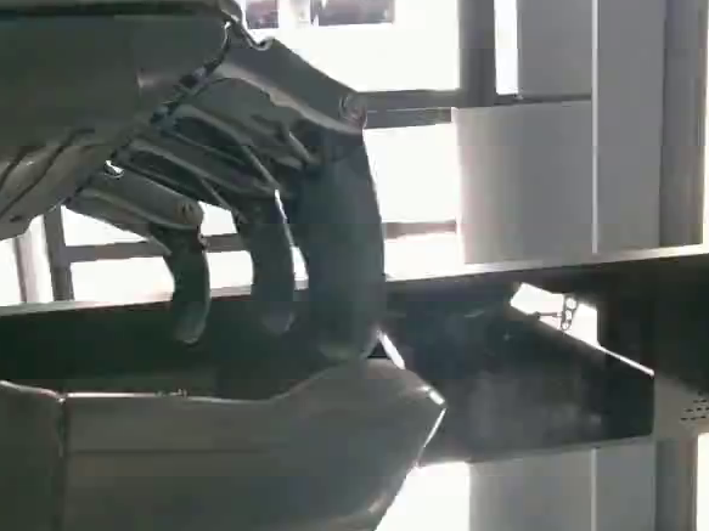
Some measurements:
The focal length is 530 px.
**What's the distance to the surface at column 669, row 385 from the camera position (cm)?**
The depth is 45.7 cm.

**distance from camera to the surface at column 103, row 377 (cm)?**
Close to 34.0 cm.

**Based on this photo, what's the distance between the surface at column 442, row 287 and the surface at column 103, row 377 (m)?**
~0.246 m

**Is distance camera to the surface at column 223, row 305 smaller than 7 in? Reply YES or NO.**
NO

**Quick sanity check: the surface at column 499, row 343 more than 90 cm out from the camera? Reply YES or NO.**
NO

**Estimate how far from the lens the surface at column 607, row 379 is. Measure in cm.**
Depth: 44.3 cm.

